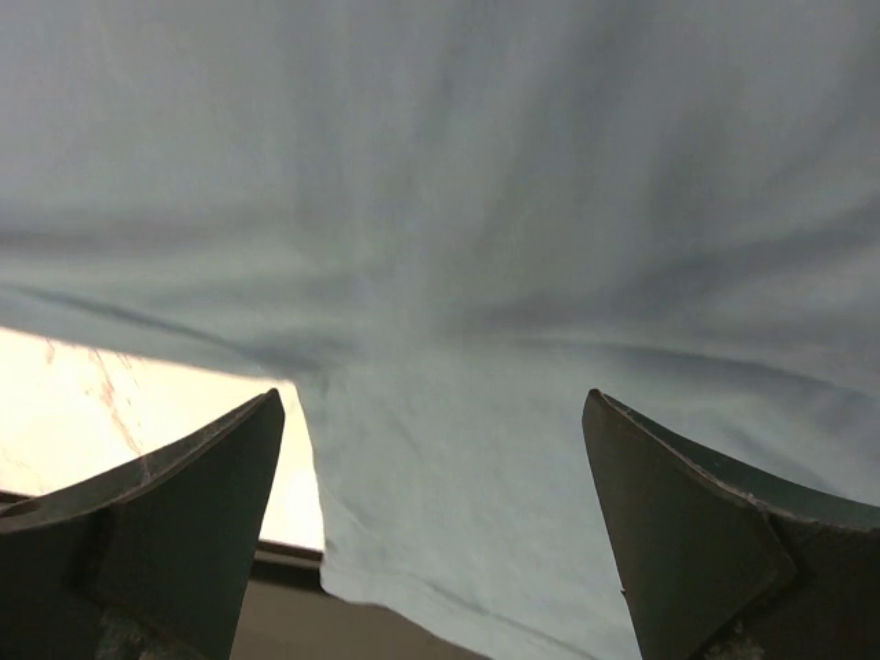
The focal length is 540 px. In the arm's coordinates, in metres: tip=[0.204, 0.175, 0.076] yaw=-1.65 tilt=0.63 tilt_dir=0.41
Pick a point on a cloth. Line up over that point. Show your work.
Cloth: pixel (457, 216)
Spot straight below the gripper: (486, 335)
Offset right in the image ≈ -0.012 m
Offset up in the image ≈ 0.045 m
Image right, in the arm's axes = (cos(yaw), sin(yaw)) = (cos(-1.65), sin(-1.65)) = (-0.079, -0.997)
Image up, in the arm's axes = (-sin(yaw), cos(yaw)) = (0.997, -0.079)
Move = offset right × image right + offset up × image up = -0.012 × (-0.079, -0.997) + 0.045 × (0.997, -0.079) = (0.046, 0.008) m
Target = tip + move = (0.204, 0.175) + (0.046, 0.008) = (0.250, 0.183) m
Length of the move = √(0.046² + 0.008²) = 0.047 m
Lined up before moving (within 0.02 m)? 0.047 ≥ 0.02, so no
